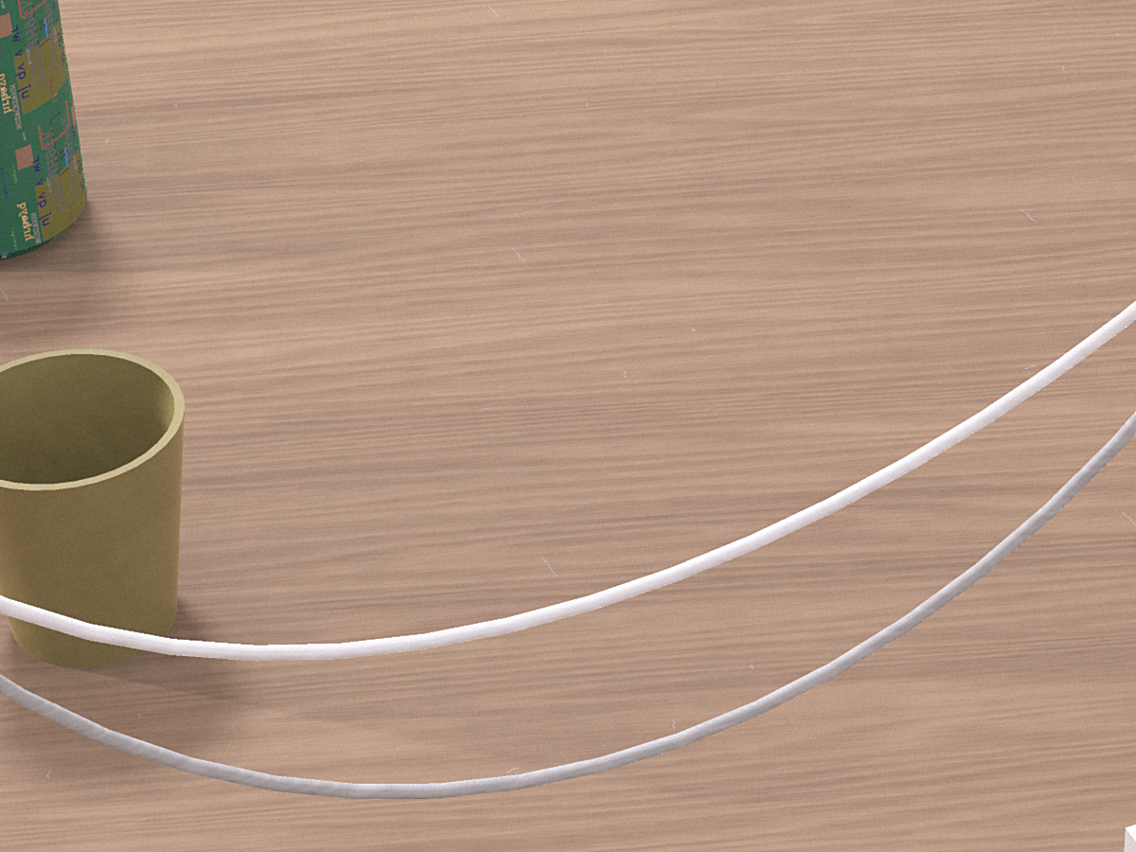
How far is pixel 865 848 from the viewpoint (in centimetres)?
98.3

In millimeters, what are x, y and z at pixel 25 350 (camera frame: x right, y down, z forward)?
(-196, -27, 1220)

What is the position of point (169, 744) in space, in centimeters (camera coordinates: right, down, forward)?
(-12.2, 9.8, 103.7)

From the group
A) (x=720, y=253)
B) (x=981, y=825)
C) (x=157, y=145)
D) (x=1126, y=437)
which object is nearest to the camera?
(x=1126, y=437)

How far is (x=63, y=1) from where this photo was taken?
4.719ft

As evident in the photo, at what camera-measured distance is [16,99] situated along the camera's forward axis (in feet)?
4.043

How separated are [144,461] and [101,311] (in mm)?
224

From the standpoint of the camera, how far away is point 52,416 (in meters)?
1.083

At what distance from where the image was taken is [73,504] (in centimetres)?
102.0

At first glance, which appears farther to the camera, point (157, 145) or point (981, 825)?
point (157, 145)

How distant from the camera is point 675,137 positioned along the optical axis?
132.0cm

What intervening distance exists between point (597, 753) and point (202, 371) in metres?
0.256

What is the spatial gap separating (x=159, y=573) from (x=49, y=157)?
25.2cm

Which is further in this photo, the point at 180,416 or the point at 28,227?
the point at 28,227

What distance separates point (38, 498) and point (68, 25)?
1.472 feet

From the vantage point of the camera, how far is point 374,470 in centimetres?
114.9

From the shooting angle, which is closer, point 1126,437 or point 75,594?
point 1126,437

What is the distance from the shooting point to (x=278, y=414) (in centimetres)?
117.9

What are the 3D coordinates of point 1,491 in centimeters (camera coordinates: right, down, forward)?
(-17.1, 2.0, 101.9)

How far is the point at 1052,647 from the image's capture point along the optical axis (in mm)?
1054

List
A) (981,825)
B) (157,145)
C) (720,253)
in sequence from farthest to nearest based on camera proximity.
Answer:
(157,145) → (720,253) → (981,825)

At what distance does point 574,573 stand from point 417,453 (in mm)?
88

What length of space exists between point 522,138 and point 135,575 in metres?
0.338
